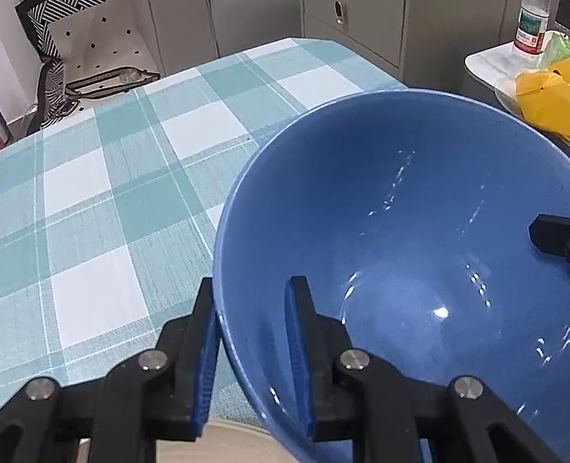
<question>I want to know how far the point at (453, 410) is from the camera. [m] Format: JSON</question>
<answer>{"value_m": 0.068}</answer>
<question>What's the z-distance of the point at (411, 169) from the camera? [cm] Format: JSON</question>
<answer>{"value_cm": 18.4}</answer>
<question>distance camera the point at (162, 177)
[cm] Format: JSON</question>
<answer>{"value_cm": 34.6}</answer>
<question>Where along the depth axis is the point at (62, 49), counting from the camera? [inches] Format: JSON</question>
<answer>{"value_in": 56.4}</answer>
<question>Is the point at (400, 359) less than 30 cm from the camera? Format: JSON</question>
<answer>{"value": true}</answer>
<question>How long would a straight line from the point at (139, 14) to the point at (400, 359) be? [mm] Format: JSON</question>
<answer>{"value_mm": 1419}</answer>
